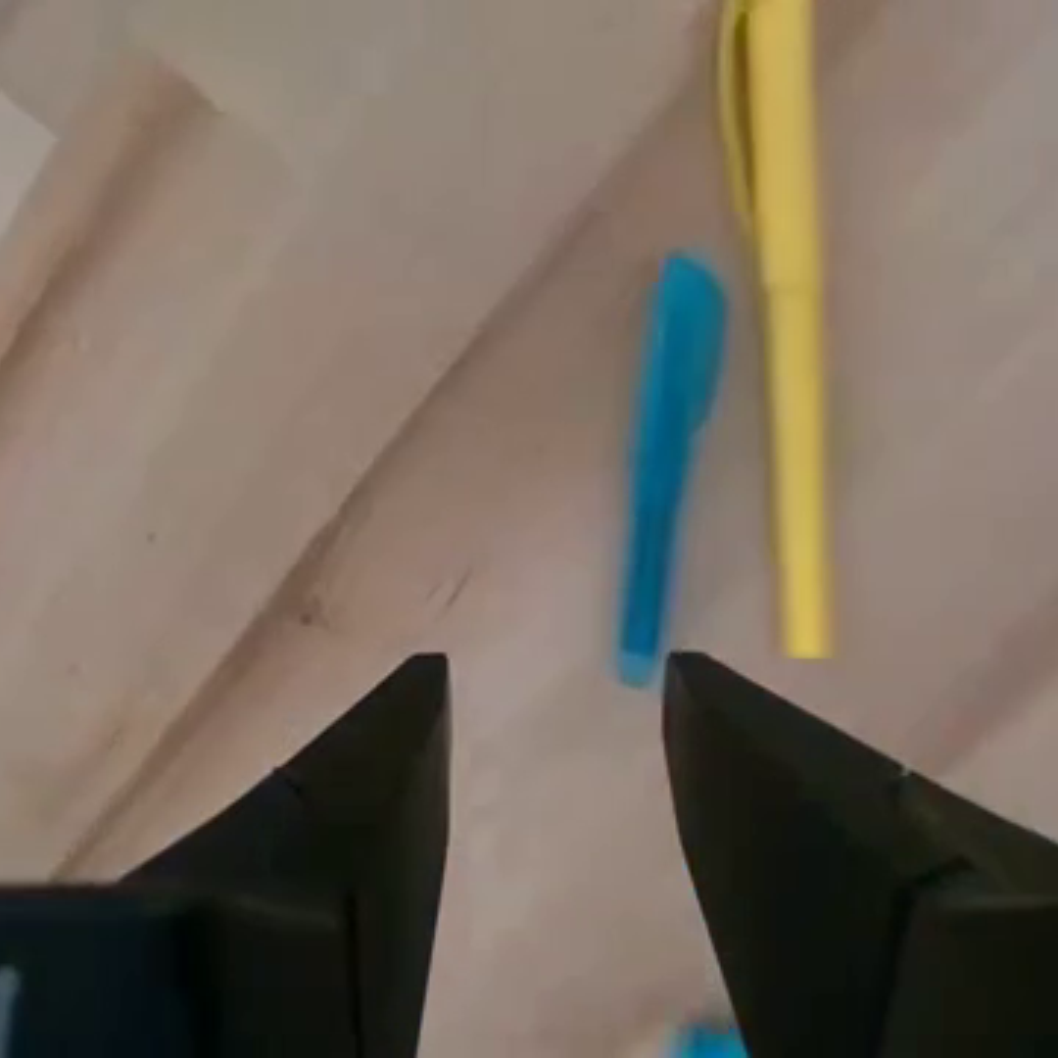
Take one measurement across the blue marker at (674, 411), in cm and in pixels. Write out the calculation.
True span ≈ 9.4 cm
Endpoints: (638, 686), (694, 261)
Span in pixels = √((694 − 638)² + (686 − 261)²) = 429 px
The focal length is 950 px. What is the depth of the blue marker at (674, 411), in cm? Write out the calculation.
Depth = focal length × true span / span in pixels = 950 × 9.4 / 429 = 20.8 cm
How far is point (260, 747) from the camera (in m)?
0.234
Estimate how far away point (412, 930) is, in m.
0.078
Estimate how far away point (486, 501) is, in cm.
21.1
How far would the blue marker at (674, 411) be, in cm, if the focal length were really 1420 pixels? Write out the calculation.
Depth = focal length × true span / span in pixels = 1420 × 9.4 / 429 = 31.1 cm
